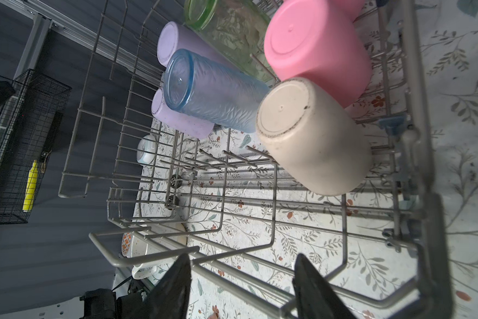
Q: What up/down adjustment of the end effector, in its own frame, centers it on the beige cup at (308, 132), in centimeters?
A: It's 4.7 centimeters up.
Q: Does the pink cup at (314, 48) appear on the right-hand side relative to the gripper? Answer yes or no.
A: Yes
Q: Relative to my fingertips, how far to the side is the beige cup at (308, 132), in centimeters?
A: Probably 4.6 centimeters right.
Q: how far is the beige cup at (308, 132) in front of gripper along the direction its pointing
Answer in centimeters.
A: About 5.5 centimeters along the axis.
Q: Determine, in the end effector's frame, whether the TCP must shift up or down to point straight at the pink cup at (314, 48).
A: The gripper should go up.
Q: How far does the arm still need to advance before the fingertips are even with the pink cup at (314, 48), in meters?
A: Close to 0.095 meters.
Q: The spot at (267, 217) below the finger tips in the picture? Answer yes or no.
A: No.
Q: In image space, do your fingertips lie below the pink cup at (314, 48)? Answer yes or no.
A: Yes.
